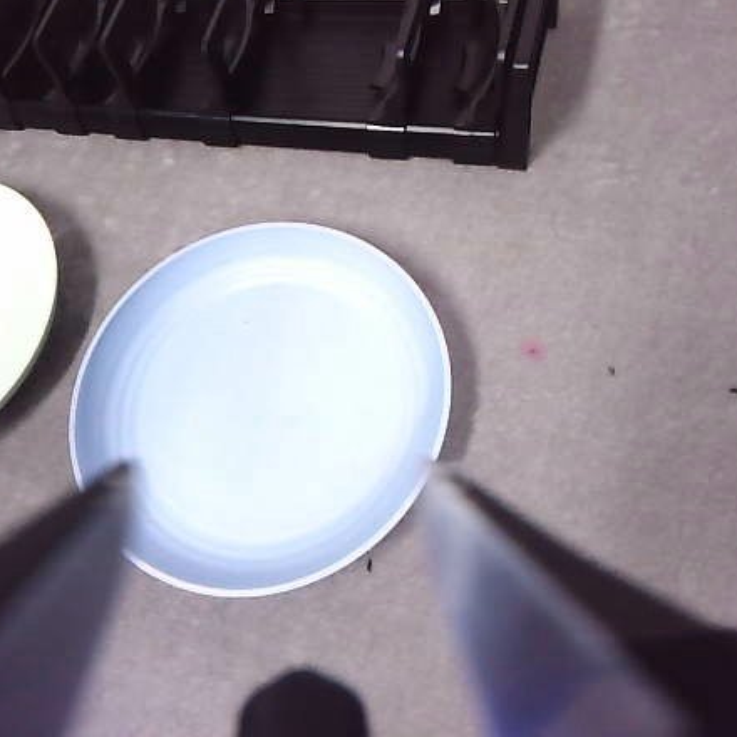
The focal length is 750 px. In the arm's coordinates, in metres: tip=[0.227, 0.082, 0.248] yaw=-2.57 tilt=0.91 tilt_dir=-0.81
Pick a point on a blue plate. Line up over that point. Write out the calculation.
Blue plate: at (265, 404)
Spot straight below the gripper: (412, 648)
Gap right in the picture ≈ -0.069 m
Gap up in the picture ≈ 0.122 m
Picture right, in the arm's axes = (cos(yaw), sin(yaw)) = (cos(-2.57), sin(-2.57)) = (-0.841, -0.541)
Picture up, in the arm's axes = (-sin(yaw), cos(yaw)) = (0.541, -0.841)
Move = gap right × picture right + gap up × picture up = -0.069 × (-0.841, -0.541) + 0.122 × (0.541, -0.841) = (0.124, -0.065) m
Target = tip + move = (0.227, 0.082) + (0.124, -0.065) = (0.351, 0.017) m
Distance to move = √(0.124² + (-0.065)²) = 0.140 m
Already lined up (within 0.02 m)? 0.140 ≥ 0.02, so no
